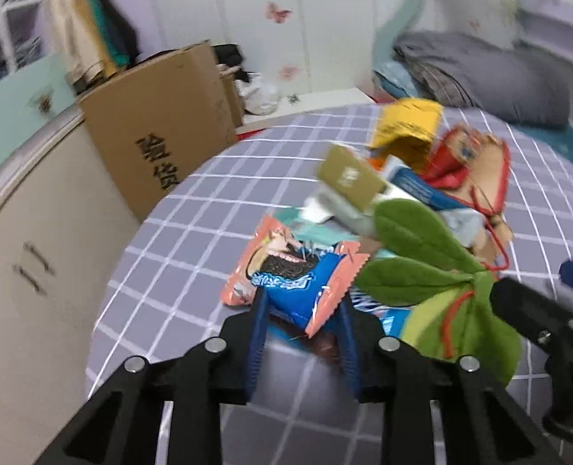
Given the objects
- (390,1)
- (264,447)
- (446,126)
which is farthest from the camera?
(390,1)

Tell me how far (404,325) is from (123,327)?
0.193 m

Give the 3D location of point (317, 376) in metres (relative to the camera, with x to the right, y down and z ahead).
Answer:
(0.016, 0.078, 0.132)

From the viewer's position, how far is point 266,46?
46.30 inches

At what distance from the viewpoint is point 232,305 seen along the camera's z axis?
168 mm

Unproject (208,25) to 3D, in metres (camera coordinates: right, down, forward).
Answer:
(-0.417, -1.058, 1.052)

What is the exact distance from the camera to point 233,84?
108.1cm

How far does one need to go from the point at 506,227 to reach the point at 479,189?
0.041 m

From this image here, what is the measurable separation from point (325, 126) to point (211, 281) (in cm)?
24.7

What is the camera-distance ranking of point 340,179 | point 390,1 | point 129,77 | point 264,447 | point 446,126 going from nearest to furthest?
1. point 264,447
2. point 340,179
3. point 446,126
4. point 129,77
5. point 390,1

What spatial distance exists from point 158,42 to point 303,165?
1378mm

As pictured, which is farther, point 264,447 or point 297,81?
point 297,81

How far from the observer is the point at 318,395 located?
12.4 cm

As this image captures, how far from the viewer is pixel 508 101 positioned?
72.3 centimetres

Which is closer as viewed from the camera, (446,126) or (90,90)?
(446,126)

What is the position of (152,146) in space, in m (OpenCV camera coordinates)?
(-0.453, -0.286, 0.801)

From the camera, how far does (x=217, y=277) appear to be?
7.57 inches

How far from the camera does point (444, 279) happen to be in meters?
0.126

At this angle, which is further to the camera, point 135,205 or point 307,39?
point 307,39

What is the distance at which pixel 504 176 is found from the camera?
0.544ft

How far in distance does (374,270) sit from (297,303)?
0.049m

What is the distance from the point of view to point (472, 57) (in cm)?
78.2

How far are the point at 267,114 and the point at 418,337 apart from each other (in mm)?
1290
